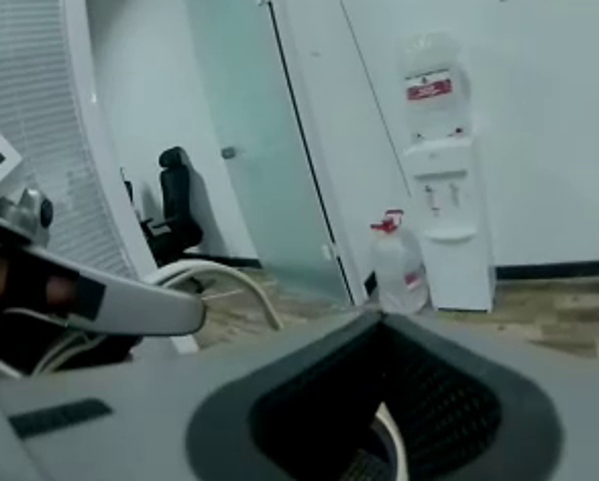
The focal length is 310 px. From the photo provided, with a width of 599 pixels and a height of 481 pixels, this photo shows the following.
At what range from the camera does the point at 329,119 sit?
1.427 meters

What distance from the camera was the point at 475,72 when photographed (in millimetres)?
1005

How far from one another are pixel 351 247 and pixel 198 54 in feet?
4.977

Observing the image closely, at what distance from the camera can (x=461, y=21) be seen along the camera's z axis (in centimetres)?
93.5

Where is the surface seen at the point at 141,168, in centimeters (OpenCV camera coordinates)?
(-164.6, -66.7, 314.6)

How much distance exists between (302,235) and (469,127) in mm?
1038

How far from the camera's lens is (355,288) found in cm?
168.6

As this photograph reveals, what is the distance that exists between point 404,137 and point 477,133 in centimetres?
35.8

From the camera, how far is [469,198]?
1.068 meters

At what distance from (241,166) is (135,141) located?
1872 millimetres

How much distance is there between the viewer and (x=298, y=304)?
6.450 feet

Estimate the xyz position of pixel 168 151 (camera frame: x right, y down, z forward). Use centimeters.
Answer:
(-113.4, -69.5, 258.5)

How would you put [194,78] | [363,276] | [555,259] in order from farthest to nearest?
1. [194,78]
2. [363,276]
3. [555,259]

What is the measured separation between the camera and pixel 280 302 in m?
2.049

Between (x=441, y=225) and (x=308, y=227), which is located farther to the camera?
(x=308, y=227)

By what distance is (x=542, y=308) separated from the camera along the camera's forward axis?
109.4 centimetres

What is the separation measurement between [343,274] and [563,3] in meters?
1.641

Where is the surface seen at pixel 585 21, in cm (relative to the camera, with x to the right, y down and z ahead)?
(104.7, -80.6, 62.4)

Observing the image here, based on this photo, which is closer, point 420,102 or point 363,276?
point 420,102

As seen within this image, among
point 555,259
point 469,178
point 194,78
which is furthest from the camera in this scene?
point 194,78

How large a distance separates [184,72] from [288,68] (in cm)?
121.1

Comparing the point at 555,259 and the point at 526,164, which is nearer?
the point at 526,164

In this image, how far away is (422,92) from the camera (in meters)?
0.999
